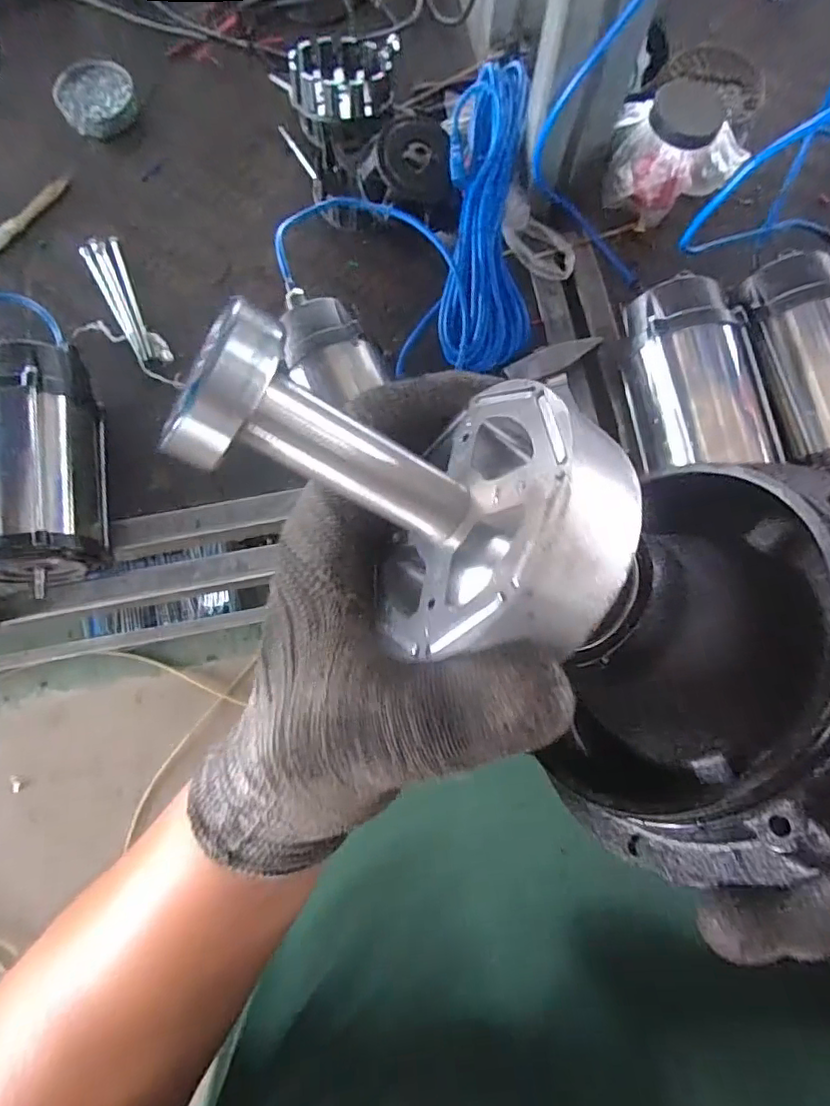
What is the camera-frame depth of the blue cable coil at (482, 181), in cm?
70.8
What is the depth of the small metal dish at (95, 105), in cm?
82.2
